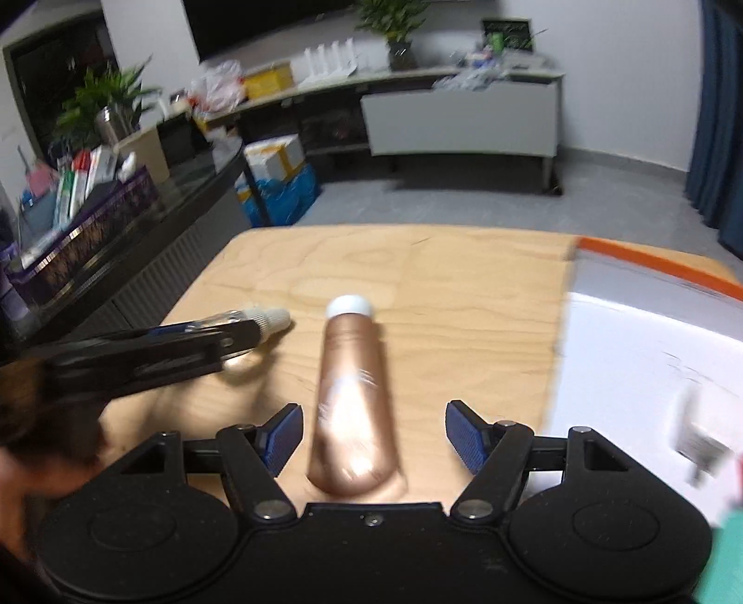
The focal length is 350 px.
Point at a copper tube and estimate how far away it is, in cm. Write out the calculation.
Position in the image: (353, 400)
Endpoints: (317, 393), (391, 402)
Size in pixels = sqrt((391 - 317)^2 + (402 - 393)^2) = 75 px
True size ≈ 4.2 cm
Depth = focal length * true size / size in pixels = 350 * 4.2 / 75 = 19.6 cm
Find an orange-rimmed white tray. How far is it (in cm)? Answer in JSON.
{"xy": [650, 335], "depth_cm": 18.8}
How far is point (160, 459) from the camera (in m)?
0.07
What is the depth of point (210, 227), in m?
0.49
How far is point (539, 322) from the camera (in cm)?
22.0
